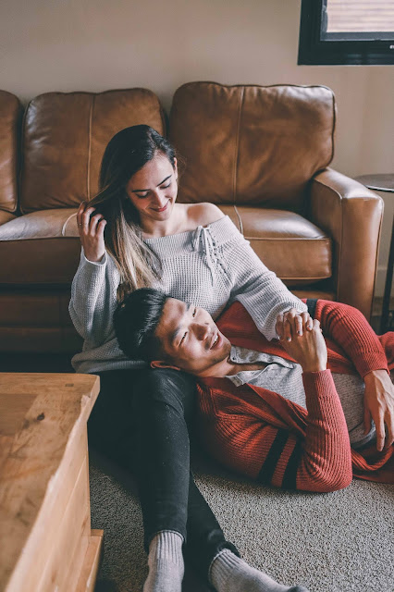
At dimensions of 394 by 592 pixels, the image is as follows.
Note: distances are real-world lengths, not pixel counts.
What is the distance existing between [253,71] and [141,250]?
1.47 m

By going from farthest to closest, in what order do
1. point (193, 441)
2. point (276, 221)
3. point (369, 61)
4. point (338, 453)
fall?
point (369, 61)
point (276, 221)
point (193, 441)
point (338, 453)

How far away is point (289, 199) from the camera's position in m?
2.38

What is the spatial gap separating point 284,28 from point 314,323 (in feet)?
5.91

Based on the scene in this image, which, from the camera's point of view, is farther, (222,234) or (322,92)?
(322,92)

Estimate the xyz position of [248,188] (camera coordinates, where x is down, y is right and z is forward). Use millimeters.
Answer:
(-485, 231, 2389)

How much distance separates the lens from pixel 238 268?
5.40ft

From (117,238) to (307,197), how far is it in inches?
44.0

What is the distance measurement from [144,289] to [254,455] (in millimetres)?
502

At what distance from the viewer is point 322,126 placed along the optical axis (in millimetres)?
2330

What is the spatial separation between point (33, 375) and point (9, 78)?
2.18m

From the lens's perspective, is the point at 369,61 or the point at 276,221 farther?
the point at 369,61

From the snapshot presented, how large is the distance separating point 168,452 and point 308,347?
1.38 ft

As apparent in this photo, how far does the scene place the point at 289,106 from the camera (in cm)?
234

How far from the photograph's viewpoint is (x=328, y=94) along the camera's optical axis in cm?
237

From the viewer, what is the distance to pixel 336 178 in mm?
2127

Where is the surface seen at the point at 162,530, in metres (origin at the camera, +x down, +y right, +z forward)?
(0.44, -0.07, 1.00)

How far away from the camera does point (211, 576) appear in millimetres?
1017

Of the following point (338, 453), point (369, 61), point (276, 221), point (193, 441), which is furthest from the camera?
point (369, 61)

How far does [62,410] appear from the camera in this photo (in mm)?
879

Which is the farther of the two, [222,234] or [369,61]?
[369,61]

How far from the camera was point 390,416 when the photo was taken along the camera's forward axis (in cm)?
130

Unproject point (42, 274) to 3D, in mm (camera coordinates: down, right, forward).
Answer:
(-77, -548, 1876)
